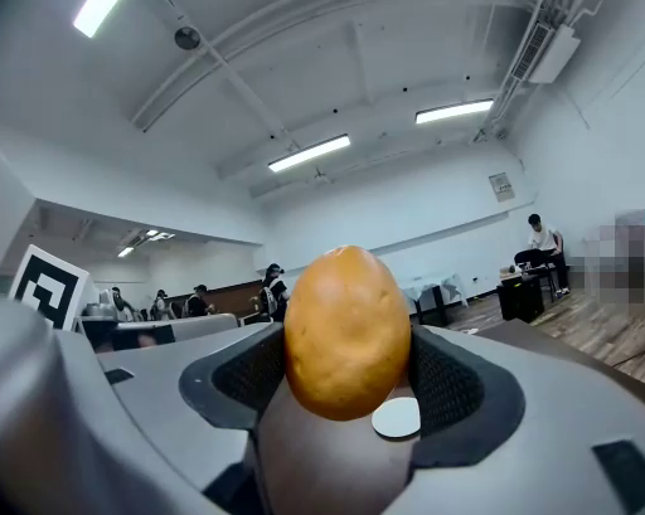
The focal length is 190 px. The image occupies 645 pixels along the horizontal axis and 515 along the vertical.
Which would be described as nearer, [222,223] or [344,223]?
[222,223]

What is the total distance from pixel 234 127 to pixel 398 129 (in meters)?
2.89

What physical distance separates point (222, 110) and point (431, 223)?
4076 mm

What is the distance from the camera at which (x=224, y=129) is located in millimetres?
2464

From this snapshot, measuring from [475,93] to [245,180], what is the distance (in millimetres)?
4909

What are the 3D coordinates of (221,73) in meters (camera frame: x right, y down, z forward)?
(-1.240, -2.031, 1.500)

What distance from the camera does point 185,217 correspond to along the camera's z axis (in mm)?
2630

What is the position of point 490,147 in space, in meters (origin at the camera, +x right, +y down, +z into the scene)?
(3.644, -2.316, 2.829)

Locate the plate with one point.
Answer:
(394,419)

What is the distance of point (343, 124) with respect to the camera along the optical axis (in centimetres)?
276.4

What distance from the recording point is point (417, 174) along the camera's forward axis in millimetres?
3454

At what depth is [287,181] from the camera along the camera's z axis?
13.219 feet

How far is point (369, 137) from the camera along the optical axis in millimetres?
3135

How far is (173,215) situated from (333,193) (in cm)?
307.2

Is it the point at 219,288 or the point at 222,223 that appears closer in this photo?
the point at 222,223

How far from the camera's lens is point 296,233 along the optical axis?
172.94 inches

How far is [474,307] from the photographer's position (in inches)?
108.74
